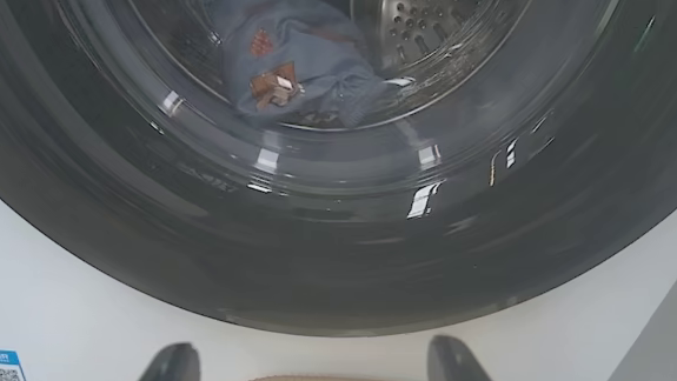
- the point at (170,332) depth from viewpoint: 427mm
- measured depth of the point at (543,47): 347mm
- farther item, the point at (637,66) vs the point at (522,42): the point at (522,42)
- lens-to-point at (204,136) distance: 362mm
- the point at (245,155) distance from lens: 372mm
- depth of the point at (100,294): 404mm
